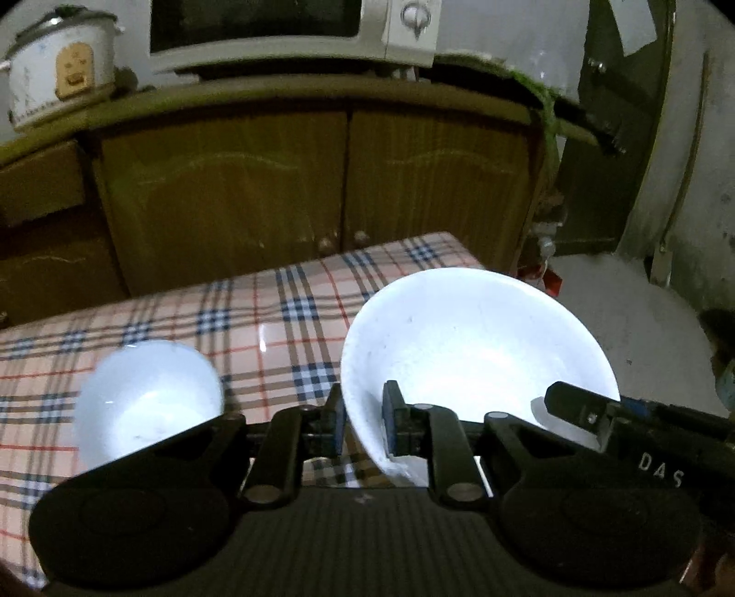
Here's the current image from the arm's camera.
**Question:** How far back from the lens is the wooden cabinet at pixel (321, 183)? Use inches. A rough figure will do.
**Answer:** 18 in, roughly.

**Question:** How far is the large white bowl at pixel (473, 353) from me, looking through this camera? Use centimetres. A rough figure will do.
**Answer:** 20 cm or so.

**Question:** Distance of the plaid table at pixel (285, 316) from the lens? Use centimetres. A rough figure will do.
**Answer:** Depth: 37 cm.

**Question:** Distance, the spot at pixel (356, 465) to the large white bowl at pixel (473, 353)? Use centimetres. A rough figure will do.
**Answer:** About 13 cm apart.

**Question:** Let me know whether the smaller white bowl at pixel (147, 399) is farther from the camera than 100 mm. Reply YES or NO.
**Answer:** YES

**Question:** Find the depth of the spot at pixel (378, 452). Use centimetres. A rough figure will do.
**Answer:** Looks like 12 cm.

